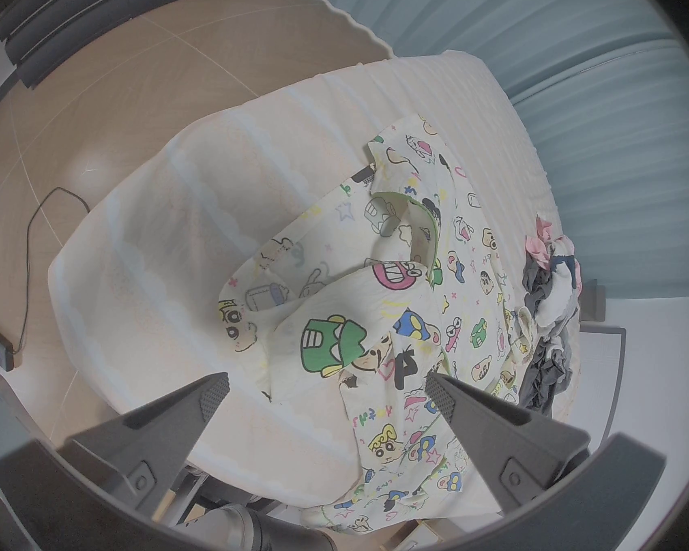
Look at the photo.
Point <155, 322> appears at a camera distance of 118 millimeters.
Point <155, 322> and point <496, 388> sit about 475 millimeters from each other.
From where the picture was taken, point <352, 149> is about 218 millimeters away.
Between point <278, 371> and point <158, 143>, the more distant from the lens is point <158, 143>.
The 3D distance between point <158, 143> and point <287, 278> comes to 695 millimeters.
